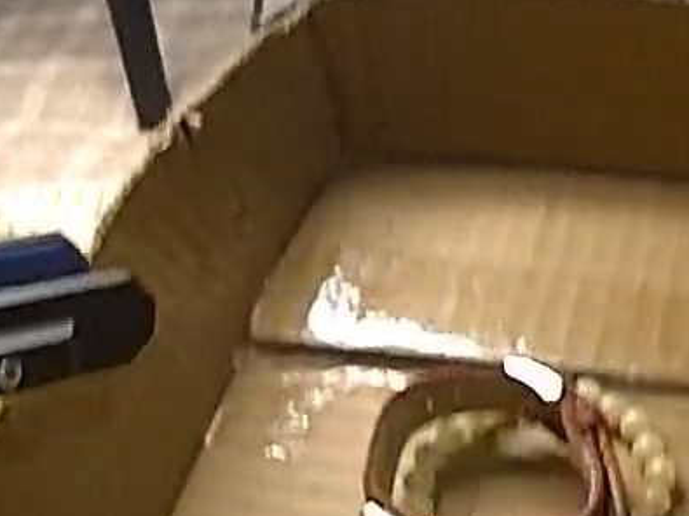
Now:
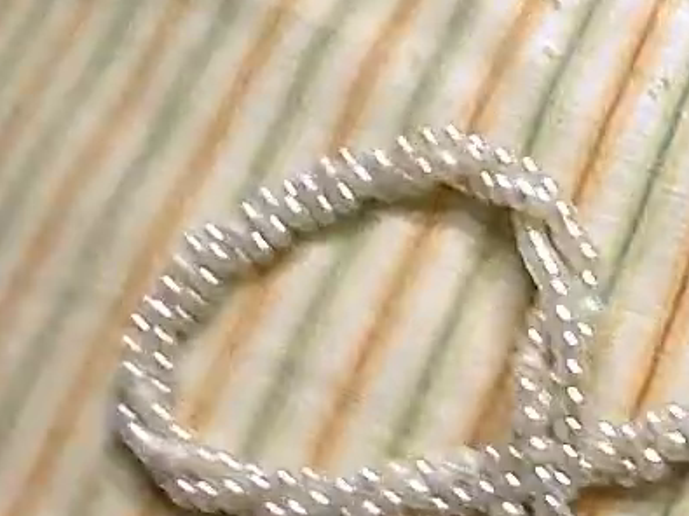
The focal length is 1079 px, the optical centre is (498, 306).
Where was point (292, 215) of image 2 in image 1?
out of view
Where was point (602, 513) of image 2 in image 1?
out of view
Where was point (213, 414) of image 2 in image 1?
out of view
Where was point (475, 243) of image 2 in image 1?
out of view
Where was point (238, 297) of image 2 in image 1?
out of view
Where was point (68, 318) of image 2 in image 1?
out of view
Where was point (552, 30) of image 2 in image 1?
out of view
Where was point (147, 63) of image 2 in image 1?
out of view
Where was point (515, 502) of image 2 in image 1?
out of view
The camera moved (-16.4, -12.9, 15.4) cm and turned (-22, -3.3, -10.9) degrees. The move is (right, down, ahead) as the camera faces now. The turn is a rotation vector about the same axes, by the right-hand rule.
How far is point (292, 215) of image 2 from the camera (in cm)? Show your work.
Same point in image 1: out of view, so can't triangulate
Depth by eye: about 15.5 cm
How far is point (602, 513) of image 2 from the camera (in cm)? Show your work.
Same point in image 1: out of view, so can't triangulate
Depth by eye: about 13.7 cm
